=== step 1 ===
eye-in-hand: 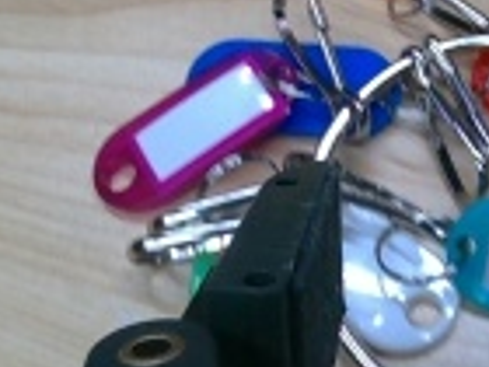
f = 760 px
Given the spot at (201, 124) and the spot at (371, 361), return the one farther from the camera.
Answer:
the spot at (201, 124)
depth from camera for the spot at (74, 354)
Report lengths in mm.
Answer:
about 152 mm
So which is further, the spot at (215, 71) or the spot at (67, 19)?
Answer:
the spot at (67, 19)
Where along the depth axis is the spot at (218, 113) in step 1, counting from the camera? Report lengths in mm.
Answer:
about 165 mm
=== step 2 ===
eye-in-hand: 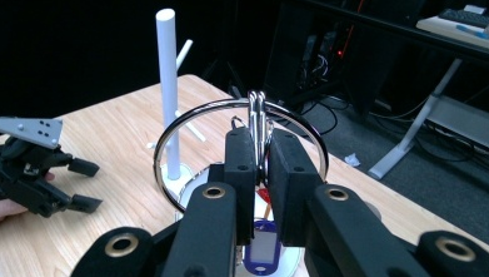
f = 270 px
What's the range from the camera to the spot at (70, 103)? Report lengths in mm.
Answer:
about 1012 mm
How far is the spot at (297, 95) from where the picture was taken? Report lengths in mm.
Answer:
about 1775 mm
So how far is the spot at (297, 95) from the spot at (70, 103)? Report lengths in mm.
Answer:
about 1266 mm
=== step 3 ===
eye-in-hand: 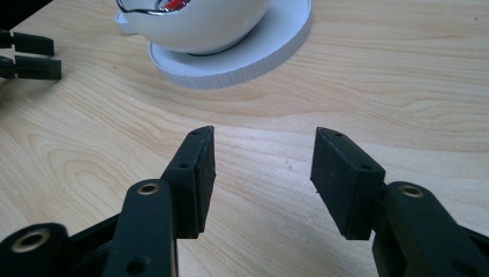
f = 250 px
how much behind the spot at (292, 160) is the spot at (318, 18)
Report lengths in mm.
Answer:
about 76 mm
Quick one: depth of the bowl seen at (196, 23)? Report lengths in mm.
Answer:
about 172 mm
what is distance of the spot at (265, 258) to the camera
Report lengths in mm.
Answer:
about 133 mm
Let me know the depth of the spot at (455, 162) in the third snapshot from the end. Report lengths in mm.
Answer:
about 156 mm
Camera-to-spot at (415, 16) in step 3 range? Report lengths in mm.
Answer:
about 206 mm
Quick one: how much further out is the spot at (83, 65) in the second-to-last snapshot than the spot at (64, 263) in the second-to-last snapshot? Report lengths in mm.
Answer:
about 664 mm
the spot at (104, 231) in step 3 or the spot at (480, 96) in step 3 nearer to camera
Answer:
the spot at (104, 231) in step 3
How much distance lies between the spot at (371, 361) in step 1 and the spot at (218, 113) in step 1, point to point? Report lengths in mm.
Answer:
about 62 mm
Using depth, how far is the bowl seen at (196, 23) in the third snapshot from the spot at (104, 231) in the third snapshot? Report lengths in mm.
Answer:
about 148 mm
